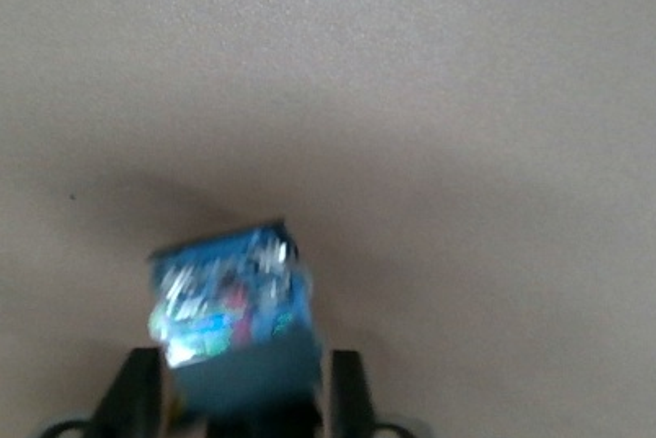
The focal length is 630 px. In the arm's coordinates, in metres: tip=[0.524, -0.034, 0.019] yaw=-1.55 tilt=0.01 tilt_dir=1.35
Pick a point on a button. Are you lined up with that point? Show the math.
Button: at (229, 311)
Spot straight below the gripper: (248, 388)
Error right in the image ≈ -0.002 m
Error up in the image ≈ 0.029 m
Image right, in the arm's axes = (cos(yaw), sin(yaw)) = (cos(-1.55), sin(-1.55)) = (0.021, -1.000)
Image up, in the arm's axes = (-sin(yaw), cos(yaw)) = (1.000, 0.021)
Move = error right * image right + error up * image up = -0.002 * (0.021, -1.000) + 0.029 * (1.000, 0.021) = (0.029, 0.003) m
Target = tip + move = (0.524, -0.034) + (0.029, 0.003) = (0.553, -0.031) m
Length of the move = sqrt(0.029^2 + 0.003^2) = 0.029 m
Lined up (within 0.02 m)? 0.029 >= 0.02, so no
